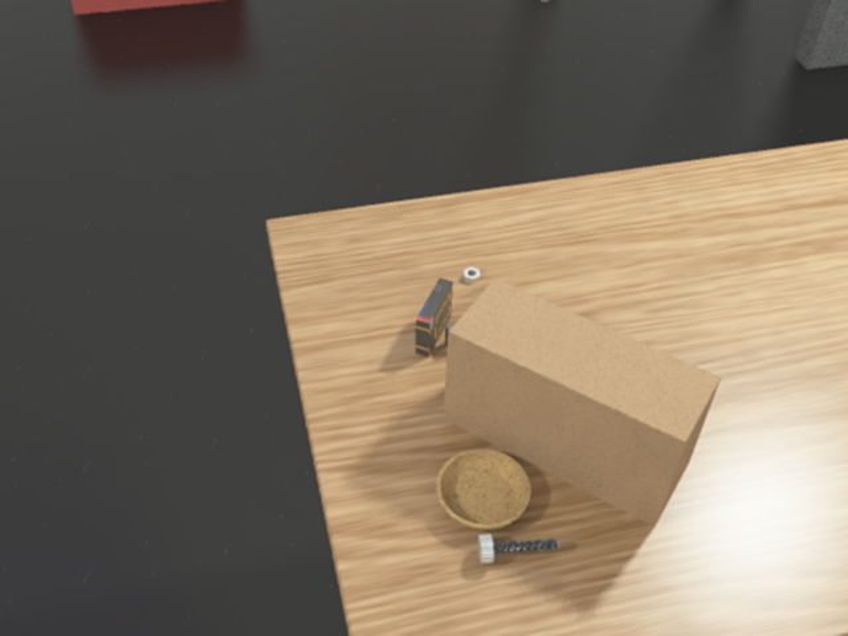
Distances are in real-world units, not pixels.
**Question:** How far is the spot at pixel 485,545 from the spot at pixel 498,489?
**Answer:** 8.8 centimeters

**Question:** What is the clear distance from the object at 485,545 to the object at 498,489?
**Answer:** 0.6 centimeters

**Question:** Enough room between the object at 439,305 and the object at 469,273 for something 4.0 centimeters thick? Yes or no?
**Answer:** yes

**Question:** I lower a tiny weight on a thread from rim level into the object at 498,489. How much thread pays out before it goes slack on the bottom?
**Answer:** 1.8 centimeters

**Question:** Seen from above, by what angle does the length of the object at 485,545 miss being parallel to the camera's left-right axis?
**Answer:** 5°

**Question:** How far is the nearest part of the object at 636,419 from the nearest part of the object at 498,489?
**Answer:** 1.9 centimeters

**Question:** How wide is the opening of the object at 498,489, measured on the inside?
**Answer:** 9.1 centimeters

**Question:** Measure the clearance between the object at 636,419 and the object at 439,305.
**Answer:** 6.4 centimeters

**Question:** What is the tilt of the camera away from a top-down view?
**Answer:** 44°

